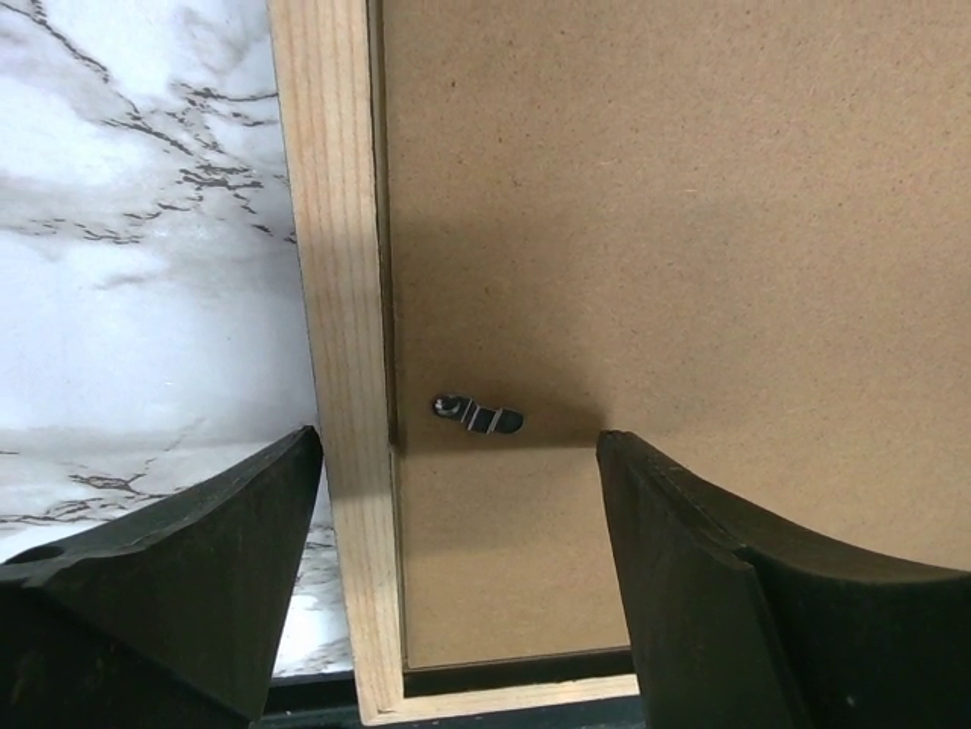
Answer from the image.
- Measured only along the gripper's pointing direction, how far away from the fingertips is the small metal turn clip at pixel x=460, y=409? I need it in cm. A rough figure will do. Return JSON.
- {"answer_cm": 1}
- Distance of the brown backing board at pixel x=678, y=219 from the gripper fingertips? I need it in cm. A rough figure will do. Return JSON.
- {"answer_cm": 7}
